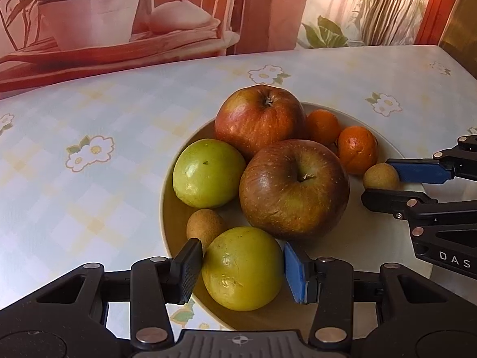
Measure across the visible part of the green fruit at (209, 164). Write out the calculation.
True span: about 4.5 cm
Opposite edges: (197, 207), (217, 140)
Span in pixels = sqrt((217 - 197)^2 + (207 - 140)^2) = 70 px
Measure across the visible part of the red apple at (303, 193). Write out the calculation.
True span: about 6.1 cm
Opposite edges: (247, 165), (342, 213)
Span in pixels = sqrt((342 - 247)^2 + (213 - 165)^2) = 106 px
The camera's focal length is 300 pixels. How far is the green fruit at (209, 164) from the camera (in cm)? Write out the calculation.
Distance from the camera = focal length * true span / span in pixels = 300 * 4.5 / 70 = 19.3 cm
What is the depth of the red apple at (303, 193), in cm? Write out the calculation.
Distance from the camera = focal length * true span / span in pixels = 300 * 6.1 / 106 = 17.3 cm
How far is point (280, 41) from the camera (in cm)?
49.3
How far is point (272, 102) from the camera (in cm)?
19.9
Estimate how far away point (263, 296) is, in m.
0.144
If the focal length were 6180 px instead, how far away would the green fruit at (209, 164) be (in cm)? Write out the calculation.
Distance from the camera = focal length * true span / span in pixels = 6180 * 4.5 / 70 = 397.3 cm
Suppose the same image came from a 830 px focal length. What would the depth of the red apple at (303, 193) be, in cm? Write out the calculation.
Distance from the camera = focal length * true span / span in pixels = 830 * 6.1 / 106 = 47.8 cm
